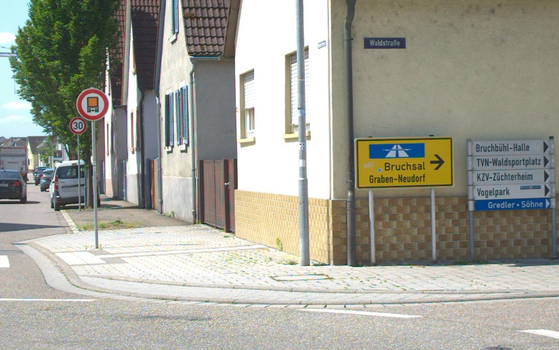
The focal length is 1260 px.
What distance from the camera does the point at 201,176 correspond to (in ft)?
105

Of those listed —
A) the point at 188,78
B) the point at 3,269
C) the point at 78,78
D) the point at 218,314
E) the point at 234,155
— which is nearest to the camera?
the point at 218,314

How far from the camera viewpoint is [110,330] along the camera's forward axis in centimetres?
1155

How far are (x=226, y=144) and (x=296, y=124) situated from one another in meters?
10.6

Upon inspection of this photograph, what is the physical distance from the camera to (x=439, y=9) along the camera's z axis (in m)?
17.7

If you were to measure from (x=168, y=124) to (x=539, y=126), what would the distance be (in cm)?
2690

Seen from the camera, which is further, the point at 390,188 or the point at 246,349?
the point at 390,188

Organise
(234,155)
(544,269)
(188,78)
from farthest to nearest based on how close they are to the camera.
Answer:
(188,78), (234,155), (544,269)

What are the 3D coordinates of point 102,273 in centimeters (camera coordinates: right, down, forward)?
(-255, 140, 1810)

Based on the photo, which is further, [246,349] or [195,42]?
[195,42]

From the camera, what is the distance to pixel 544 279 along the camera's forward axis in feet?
52.0

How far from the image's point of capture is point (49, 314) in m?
13.1

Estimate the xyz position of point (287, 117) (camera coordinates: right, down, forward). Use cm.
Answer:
(13, -96, 2112)

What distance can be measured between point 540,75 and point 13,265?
8660 millimetres

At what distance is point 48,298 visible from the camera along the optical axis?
14885 mm

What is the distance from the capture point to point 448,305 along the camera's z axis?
13.8 m

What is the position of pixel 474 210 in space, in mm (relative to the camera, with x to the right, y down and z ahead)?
(2703, 482, 17604)

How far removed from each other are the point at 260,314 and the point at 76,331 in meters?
2.22

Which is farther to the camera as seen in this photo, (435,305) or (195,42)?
(195,42)

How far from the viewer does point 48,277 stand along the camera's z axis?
1777 centimetres

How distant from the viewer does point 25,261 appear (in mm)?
20928

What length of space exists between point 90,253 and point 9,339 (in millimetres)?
11565

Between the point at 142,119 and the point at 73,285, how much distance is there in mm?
32644
